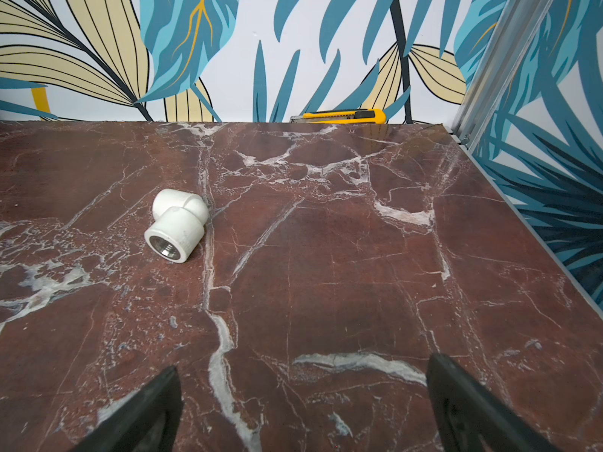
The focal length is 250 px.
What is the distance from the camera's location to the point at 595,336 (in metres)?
0.199

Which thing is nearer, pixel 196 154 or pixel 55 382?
pixel 55 382

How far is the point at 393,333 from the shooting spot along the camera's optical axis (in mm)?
196

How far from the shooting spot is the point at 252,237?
25.2 cm

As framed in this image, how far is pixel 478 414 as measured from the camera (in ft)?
0.219

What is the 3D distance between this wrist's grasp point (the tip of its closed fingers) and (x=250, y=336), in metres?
0.108

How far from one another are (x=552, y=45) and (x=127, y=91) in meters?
0.588

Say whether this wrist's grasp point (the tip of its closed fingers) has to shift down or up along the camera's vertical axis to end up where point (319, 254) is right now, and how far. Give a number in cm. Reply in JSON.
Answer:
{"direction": "up", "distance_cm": 2.5}

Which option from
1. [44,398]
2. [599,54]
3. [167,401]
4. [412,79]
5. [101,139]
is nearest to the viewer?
[167,401]

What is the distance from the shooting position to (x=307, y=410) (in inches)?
6.45

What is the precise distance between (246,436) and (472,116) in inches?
19.88

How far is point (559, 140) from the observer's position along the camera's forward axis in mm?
302

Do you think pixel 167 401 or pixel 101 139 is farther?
pixel 101 139

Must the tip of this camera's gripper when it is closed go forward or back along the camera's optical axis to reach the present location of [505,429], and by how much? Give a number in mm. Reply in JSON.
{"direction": "back", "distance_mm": 37}

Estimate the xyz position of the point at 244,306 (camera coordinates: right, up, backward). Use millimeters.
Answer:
(-46, -60, -207)

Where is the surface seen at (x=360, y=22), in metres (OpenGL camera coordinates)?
(0.083, 0.264, -0.347)

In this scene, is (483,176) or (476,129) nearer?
(483,176)

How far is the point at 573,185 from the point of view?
11.40 inches

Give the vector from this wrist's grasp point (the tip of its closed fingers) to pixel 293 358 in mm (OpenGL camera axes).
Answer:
(-8, -39, -87)

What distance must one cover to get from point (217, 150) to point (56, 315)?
230 mm

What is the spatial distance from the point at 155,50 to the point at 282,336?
40.1 cm

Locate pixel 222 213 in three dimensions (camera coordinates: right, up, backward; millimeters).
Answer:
(-83, 12, -271)

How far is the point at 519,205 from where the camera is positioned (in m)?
0.359

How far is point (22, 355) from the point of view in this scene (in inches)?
7.09

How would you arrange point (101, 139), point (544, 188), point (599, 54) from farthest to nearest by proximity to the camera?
point (101, 139), point (544, 188), point (599, 54)

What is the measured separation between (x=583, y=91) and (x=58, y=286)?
1.816ft

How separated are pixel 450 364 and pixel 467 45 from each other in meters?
0.455
